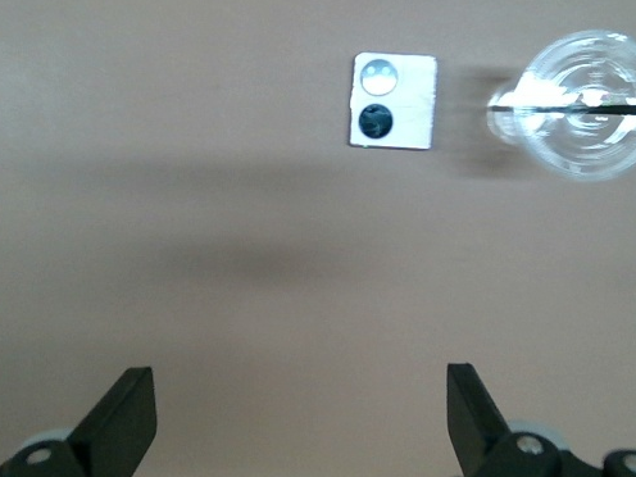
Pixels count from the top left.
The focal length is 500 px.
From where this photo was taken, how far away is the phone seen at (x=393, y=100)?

Maybe 46.3 centimeters.

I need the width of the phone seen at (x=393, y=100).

Something like 7.9 centimeters.

